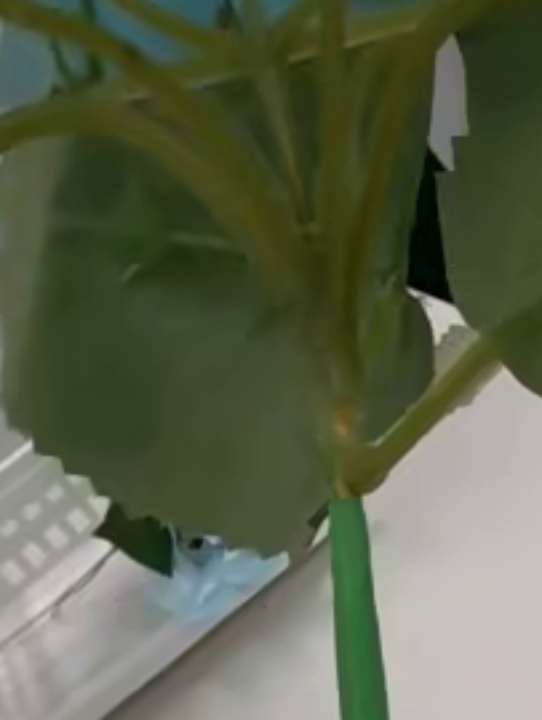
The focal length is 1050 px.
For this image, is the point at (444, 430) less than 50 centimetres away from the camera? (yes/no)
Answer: no
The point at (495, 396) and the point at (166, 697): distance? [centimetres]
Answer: 34.1
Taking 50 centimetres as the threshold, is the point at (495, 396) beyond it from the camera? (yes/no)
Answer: yes
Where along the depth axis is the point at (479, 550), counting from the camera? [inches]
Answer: 26.9
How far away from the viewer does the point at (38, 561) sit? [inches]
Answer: 37.7
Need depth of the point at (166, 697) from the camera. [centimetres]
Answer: 73.2
